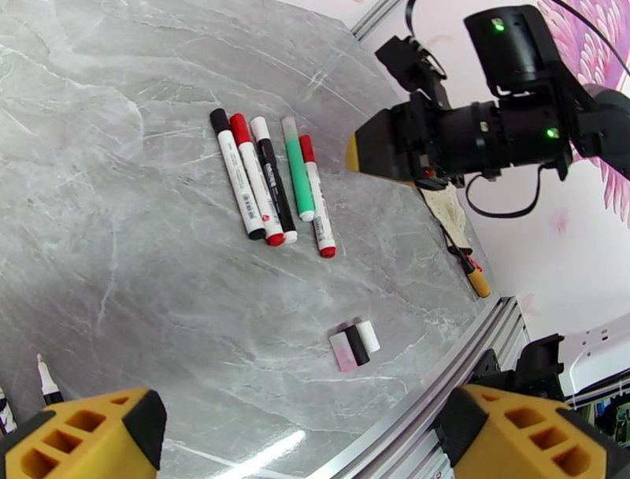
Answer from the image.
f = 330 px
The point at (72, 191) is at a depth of 8.2 inches.
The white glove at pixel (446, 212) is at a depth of 20.0 inches.
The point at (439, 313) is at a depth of 16.1 inches.
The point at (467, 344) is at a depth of 16.7 inches.
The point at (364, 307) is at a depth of 13.2 inches.
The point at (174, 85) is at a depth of 12.0 inches.
